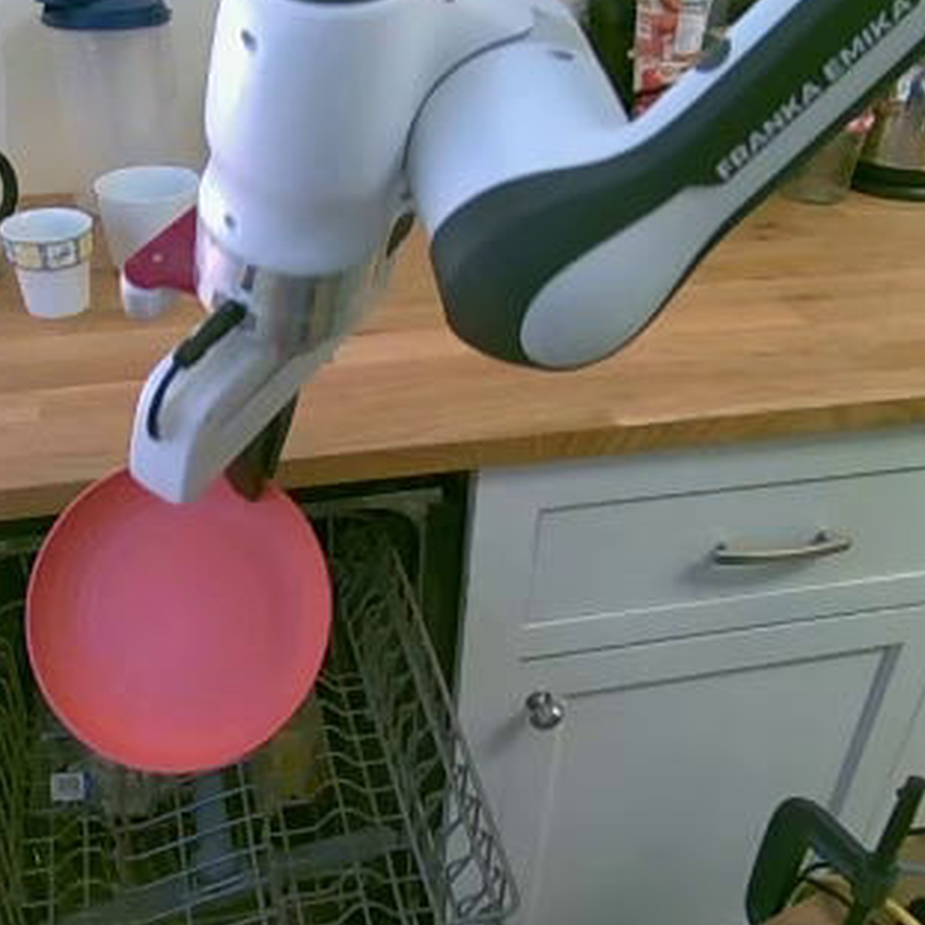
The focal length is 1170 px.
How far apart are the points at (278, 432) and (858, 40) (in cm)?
37.4
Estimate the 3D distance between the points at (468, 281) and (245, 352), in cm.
14.2
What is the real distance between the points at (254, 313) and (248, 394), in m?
0.051
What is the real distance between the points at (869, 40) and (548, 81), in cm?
11.9
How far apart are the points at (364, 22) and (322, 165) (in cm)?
5.9
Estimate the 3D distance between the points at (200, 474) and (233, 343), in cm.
7.2
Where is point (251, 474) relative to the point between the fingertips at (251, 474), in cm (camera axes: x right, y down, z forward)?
0.1, 0.2, -1.7
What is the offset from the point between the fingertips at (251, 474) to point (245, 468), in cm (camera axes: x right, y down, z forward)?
-0.2, -0.2, -1.9
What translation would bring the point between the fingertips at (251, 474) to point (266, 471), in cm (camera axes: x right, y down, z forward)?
1.0, 0.0, -1.7
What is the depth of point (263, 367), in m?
0.597
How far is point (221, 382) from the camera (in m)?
0.556
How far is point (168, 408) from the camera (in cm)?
55.5
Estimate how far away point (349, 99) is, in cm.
45.8
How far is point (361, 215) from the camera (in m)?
0.522
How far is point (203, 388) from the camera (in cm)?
55.2
